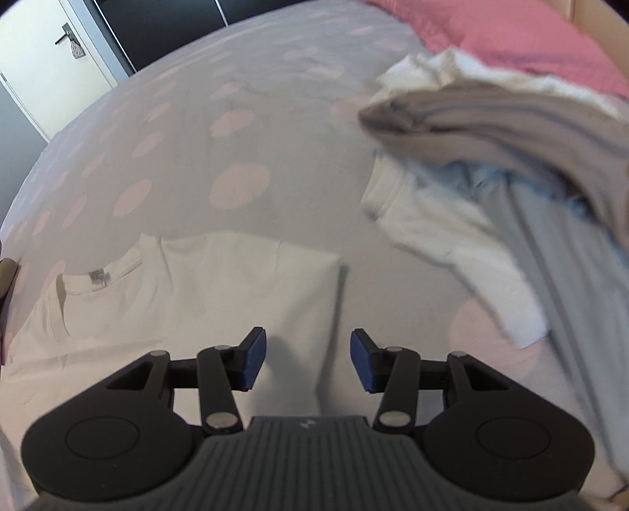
Estimate depth: the spot at pixel (63, 353).
A: 77 mm
B: 137 mm
C: 241 mm
Answer: C
How far into the scene is the spot at pixel (308, 200), counting from the camera?
A: 552 mm
B: 268 mm
Answer: B
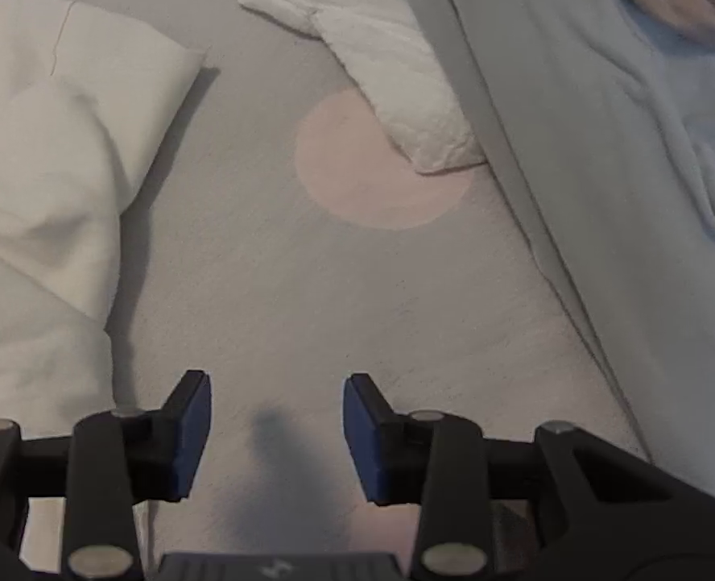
Estimate depth: the white waffle-textured cloth at (371, 64).
A: 48 mm
B: 81 mm
C: 230 mm
D: 136 mm
Answer: C
How far into the scene is the spot at pixel (444, 448), counting from the camera?
A: 86 mm
B: 187 mm
C: 404 mm
Answer: A
